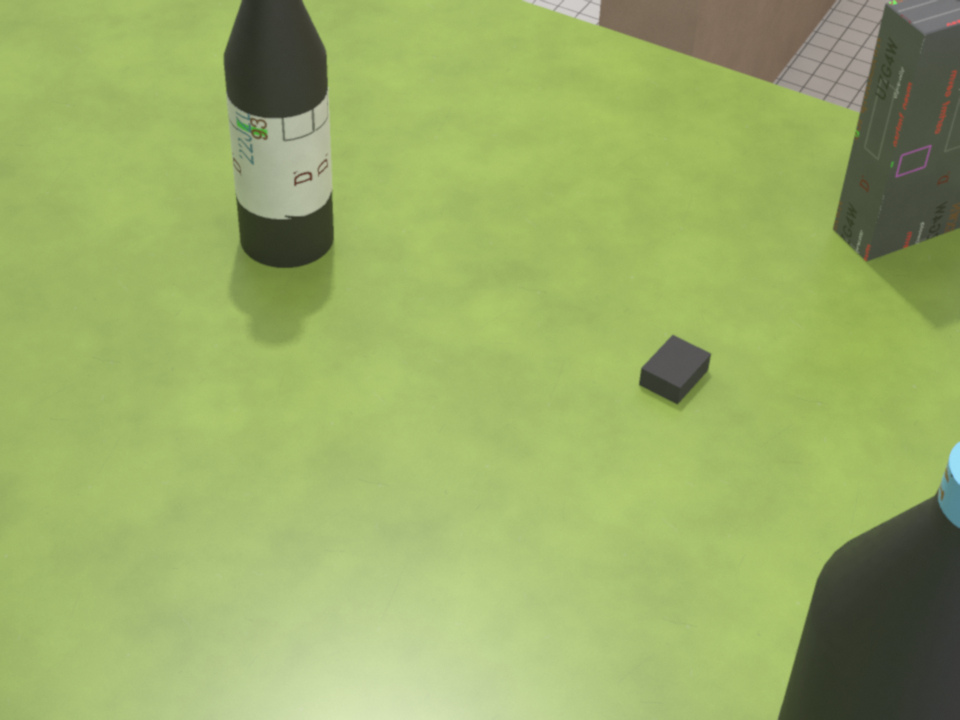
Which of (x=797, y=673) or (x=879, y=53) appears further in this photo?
(x=879, y=53)

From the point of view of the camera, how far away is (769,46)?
2171 mm

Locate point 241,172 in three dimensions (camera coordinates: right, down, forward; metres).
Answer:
(-0.144, -0.113, 0.999)

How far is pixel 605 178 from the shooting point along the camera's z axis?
1114mm

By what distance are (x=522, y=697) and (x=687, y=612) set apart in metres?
0.102

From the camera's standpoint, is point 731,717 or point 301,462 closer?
point 731,717

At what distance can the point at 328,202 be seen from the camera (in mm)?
1028

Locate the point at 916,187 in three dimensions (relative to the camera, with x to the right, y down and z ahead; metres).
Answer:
(0.272, -0.107, 1.033)

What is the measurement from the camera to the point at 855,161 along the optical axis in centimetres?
103.7

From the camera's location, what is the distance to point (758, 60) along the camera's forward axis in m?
2.148

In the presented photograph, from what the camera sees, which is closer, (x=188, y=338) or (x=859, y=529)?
(x=859, y=529)

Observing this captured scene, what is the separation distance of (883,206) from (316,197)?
35.1 cm

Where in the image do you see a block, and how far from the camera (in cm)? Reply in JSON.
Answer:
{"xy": [674, 369], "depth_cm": 96.6}

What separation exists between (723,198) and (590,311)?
14.7cm

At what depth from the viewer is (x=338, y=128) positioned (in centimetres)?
114.5

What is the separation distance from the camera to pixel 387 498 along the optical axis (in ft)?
2.976

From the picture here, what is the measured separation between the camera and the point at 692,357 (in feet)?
3.193

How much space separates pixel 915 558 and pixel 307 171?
54.9 centimetres
